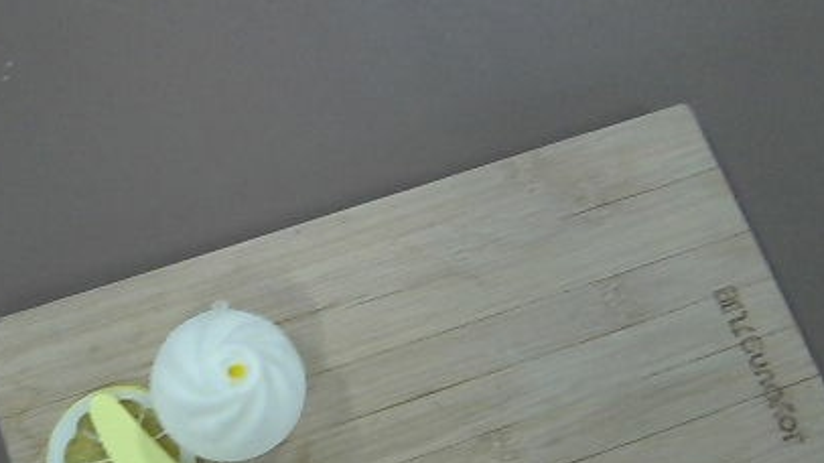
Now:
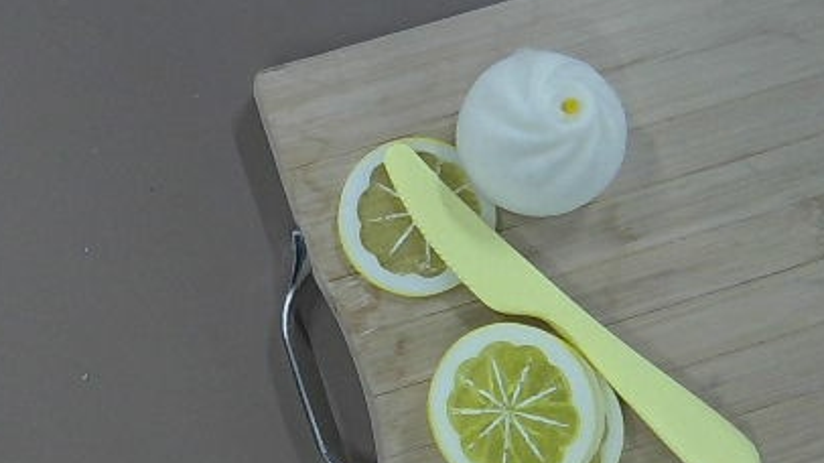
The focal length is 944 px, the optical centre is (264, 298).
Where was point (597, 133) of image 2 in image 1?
[264, 393]
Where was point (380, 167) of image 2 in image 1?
[85, 416]
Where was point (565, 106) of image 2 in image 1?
[232, 371]
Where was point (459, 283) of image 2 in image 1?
out of view
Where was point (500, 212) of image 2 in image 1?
[196, 456]
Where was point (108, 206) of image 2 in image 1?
out of view
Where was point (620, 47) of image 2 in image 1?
[316, 293]
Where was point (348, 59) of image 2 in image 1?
[63, 312]
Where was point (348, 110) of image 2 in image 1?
[61, 361]
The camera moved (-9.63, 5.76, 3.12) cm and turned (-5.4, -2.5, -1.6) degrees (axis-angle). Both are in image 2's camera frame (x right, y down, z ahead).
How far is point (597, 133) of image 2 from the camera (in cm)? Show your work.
In image 1: (264, 393)
Lens distortion: small
Corrected for the turn = (264, 393) rotated by (5.4, 2.5, 1.6) degrees = (304, 304)
Shift in x = 304 − 597 = -293 px
Pixels from centre = 304 − 264 = 40 px
Depth = (focal length × move right − pixels from centre × move ahead) / shift = (944 × (-9.63) − 40 × 3.12) / (-293) = (-9090.72 − 124.8) / (-293) = -9215.52 / (-293) = 31.5 cm
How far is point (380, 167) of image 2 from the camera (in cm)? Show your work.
In image 1: (85, 416)
Lens distortion: small
Corrected for the turn = (85, 416) rotated by (5.4, 2.5, 1.6) degrees = (127, 322)
Shift in x = 127 − 380 = -253 px
Pixels from centre = 127 − 264 = -137 px
Depth = (focal length × move right − pixels from centre × move ahead) / shift = (944 × (-9.63) − (-137) × 3.12) / (-253) = (-9090.72 − (-427.44)) / (-253) = -8663.28 / (-253) = 34.2 cm
